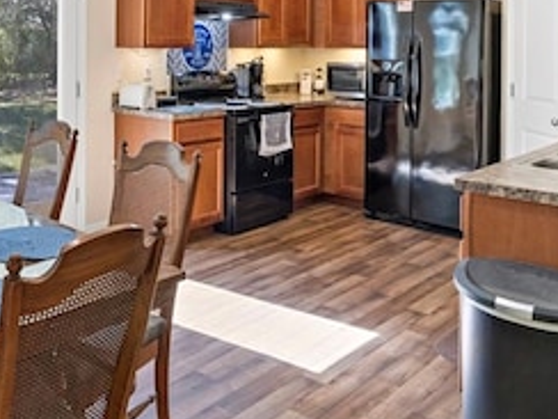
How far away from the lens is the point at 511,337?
7.27 feet

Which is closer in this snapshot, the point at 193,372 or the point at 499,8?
the point at 193,372

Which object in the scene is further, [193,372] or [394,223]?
[394,223]

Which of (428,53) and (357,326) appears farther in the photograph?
(428,53)

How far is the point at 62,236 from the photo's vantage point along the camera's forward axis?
83.5 inches

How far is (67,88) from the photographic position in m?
4.43

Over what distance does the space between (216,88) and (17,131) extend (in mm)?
1866

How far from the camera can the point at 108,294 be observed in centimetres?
140

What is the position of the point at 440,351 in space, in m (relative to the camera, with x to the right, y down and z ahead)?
(0.70, 0.61, 3.38)

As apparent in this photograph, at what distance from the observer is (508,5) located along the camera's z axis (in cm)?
439

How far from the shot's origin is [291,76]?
6.74 metres

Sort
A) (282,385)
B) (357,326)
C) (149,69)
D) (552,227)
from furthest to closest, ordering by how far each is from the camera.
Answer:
1. (149,69)
2. (357,326)
3. (282,385)
4. (552,227)

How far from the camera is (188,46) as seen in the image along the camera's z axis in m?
5.10

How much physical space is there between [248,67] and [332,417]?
379 cm

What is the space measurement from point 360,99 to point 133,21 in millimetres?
2357

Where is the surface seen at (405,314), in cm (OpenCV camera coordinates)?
(62, 51, 380)

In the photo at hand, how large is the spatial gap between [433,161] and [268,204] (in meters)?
1.27

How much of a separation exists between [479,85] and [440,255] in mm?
1253

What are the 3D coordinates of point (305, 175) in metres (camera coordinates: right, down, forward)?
(0.20, -0.32, 6.07)

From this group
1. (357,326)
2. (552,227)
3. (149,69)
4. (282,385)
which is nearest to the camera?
(552,227)

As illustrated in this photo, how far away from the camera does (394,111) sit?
18.2ft

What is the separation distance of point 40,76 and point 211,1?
1609 millimetres

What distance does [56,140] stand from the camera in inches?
113
